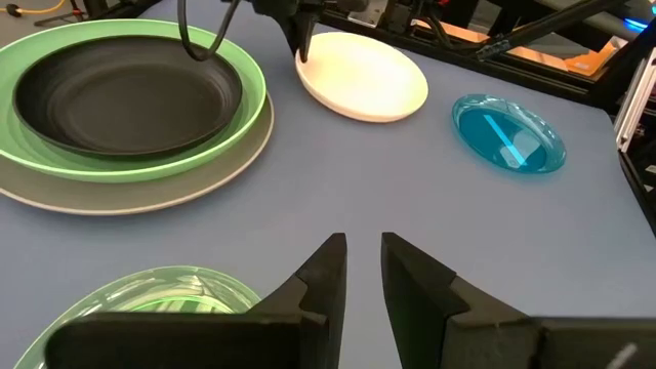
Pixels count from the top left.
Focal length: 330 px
Query: With the gripper camera fixed, should the translucent green plate at pixel (33, 153) be shifted right or left to centre it horizontally?
Result: right
Query: Is moving the gripper left a move toward the grey plate at pixel (48, 193)? True or false?
Result: true
